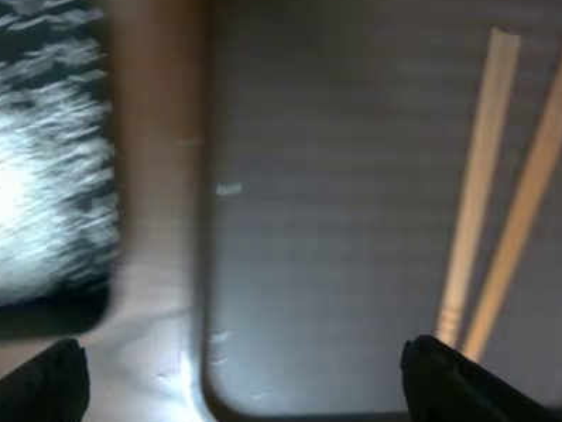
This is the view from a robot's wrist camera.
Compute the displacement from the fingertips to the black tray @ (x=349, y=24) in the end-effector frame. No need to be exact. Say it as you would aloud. Two inches right, two inches up, eight inches forward.
